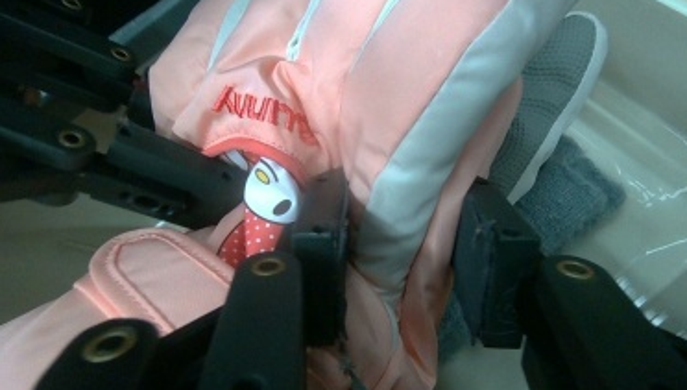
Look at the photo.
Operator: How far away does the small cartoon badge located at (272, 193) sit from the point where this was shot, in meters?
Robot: Around 0.084 m.
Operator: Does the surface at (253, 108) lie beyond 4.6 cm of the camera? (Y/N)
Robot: Y
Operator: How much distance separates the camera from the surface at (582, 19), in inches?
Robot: About 4.7 in.
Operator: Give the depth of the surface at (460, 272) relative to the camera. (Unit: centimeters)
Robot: The camera is 8.9 cm from the surface at (460, 272).
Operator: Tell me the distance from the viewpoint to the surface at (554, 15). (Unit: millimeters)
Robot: Approximately 75 mm.
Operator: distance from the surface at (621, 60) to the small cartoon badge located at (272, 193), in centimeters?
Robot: About 16.4 cm.
